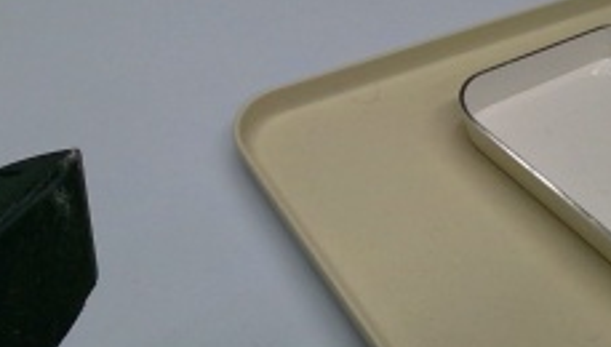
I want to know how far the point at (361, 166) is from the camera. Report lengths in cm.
26 centimeters.
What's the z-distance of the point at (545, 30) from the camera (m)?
About 0.35 meters from the camera.
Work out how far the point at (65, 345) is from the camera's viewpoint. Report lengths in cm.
Its depth is about 20 centimeters.
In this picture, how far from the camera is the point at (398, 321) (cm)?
It's about 21 centimeters away.
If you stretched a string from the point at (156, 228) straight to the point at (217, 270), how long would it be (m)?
0.03 meters or so.
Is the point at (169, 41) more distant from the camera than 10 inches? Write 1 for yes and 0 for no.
1
